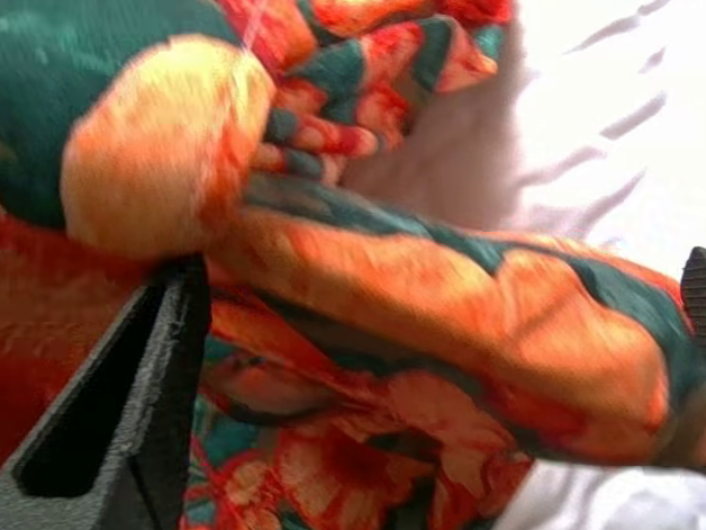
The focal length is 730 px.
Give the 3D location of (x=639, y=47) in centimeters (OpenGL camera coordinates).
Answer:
(20.2, 15.3, -50.4)

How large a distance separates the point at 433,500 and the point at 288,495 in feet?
0.308

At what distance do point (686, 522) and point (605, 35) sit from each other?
0.339 metres

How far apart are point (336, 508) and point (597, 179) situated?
0.925 feet

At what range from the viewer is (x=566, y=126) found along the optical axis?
0.496m

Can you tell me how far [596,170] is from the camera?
49.3 centimetres

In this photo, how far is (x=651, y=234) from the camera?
19.10 inches

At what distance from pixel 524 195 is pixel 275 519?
271 millimetres

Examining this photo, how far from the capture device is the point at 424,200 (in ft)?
1.598

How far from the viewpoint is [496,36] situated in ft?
1.613

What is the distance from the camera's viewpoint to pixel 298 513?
465 mm

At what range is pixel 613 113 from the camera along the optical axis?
498mm

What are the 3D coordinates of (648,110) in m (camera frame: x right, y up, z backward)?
(0.207, 0.108, -0.499)

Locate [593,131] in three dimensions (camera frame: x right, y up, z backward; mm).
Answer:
(167, 93, -496)

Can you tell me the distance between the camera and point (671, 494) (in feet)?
1.519

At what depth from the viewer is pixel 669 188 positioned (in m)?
0.491
